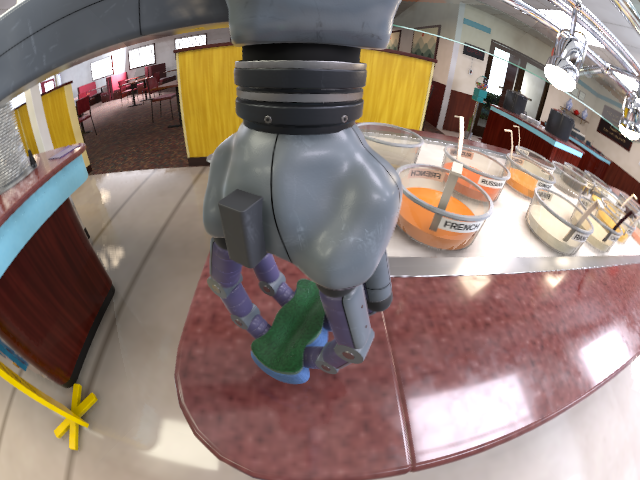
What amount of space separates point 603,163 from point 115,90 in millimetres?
15688

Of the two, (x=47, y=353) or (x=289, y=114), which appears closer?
(x=289, y=114)

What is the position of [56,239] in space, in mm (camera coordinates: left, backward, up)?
(1175, -778, 2)

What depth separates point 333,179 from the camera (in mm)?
108

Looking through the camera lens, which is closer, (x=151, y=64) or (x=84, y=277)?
(x=84, y=277)

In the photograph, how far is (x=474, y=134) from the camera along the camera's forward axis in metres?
4.606

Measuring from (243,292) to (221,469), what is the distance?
39.28 inches

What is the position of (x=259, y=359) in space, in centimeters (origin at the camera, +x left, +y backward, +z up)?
(5.0, -20.1, -9.8)

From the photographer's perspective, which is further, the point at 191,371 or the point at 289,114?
the point at 191,371

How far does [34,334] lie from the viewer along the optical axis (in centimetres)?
58.9

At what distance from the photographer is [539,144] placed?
223.8cm

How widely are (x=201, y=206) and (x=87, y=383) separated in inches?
59.66

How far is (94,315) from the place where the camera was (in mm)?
1028

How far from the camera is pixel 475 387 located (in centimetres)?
24.2

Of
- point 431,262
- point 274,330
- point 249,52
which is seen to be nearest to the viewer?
point 249,52

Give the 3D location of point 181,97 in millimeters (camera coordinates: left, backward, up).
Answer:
(1315, -2052, 1353)

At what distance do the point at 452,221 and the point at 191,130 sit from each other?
2.632m

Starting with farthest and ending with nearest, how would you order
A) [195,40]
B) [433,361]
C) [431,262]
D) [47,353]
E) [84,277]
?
[195,40], [84,277], [47,353], [431,262], [433,361]

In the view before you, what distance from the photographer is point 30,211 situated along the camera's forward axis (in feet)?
1.858

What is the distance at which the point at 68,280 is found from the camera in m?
0.853

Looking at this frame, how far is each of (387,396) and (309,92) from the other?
0.276 metres

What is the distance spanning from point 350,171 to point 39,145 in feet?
6.939

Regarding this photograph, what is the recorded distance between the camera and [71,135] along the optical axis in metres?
2.055
